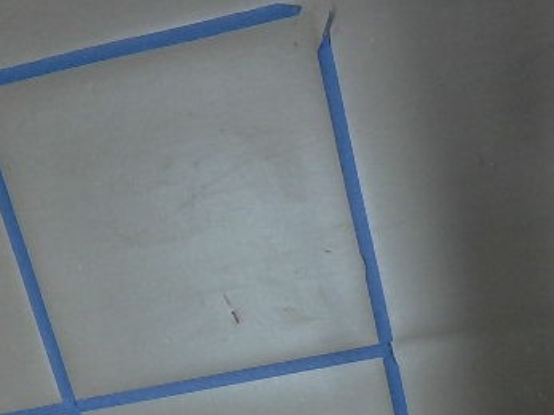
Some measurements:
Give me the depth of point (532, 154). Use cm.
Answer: 47.3
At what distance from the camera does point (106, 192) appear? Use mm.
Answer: 523
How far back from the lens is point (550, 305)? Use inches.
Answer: 19.3
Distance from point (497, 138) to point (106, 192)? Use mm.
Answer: 267
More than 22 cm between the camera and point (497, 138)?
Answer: yes
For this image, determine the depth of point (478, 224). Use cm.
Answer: 48.7
